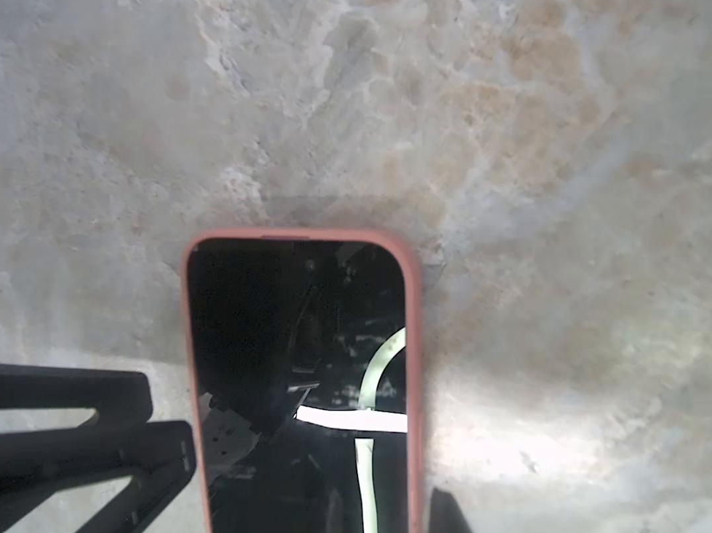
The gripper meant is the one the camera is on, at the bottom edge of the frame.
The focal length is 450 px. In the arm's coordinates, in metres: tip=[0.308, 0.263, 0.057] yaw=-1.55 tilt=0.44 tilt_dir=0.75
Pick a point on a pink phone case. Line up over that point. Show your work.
Pink phone case: at (248, 233)
Spot straight below the gripper: (417, 431)
Error right in the picture ≈ -0.050 m
Error up in the picture ≈ 0.053 m
Picture right, in the arm's axes = (cos(yaw), sin(yaw)) = (cos(-1.55), sin(-1.55)) = (0.021, -1.000)
Picture up, in the arm's axes = (-sin(yaw), cos(yaw)) = (1.000, 0.021)
Move = error right × picture right + error up × picture up = -0.050 × (0.021, -1.000) + 0.053 × (1.000, 0.021) = (0.052, 0.051) m
New position = tip + move = (0.308, 0.263) + (0.052, 0.051) = (0.360, 0.314) m
Distance to move = √(0.052² + 0.051²) = 0.073 m
Already lined up (within 0.02 m)? 0.073 ≥ 0.02, so no
